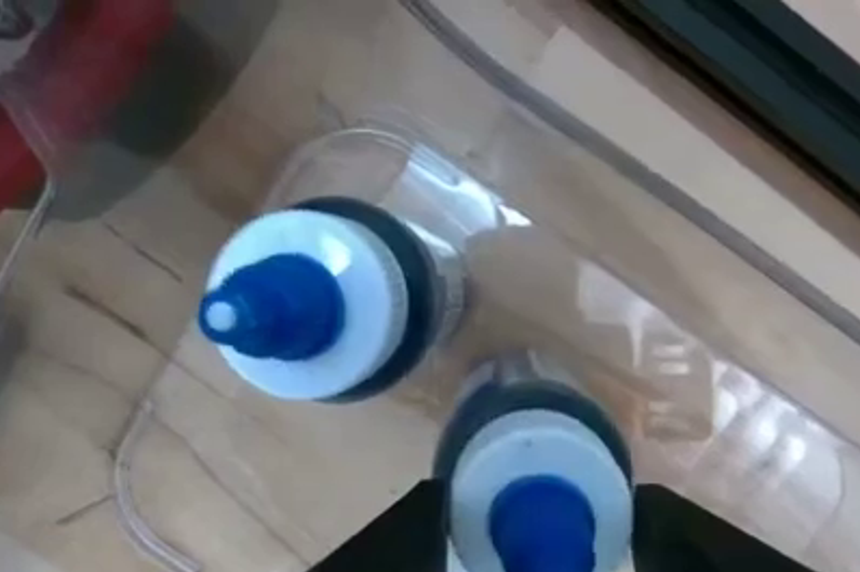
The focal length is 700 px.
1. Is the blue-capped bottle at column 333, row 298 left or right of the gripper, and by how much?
Looks like 1.2 in left.
